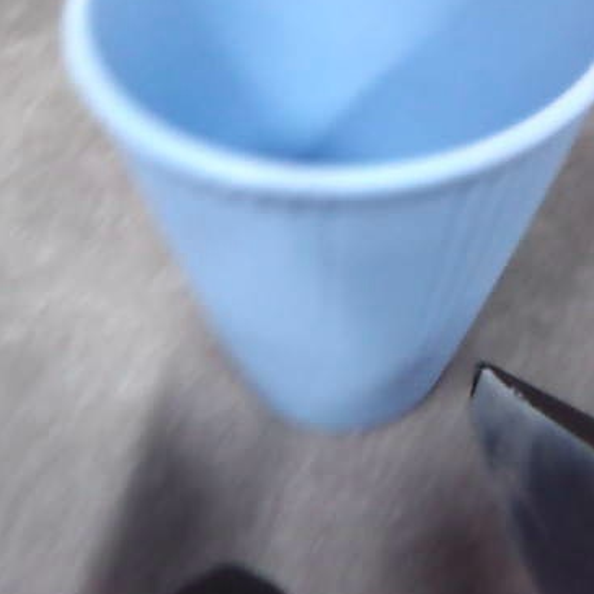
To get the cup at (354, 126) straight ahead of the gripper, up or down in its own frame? up
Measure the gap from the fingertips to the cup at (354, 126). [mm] 74
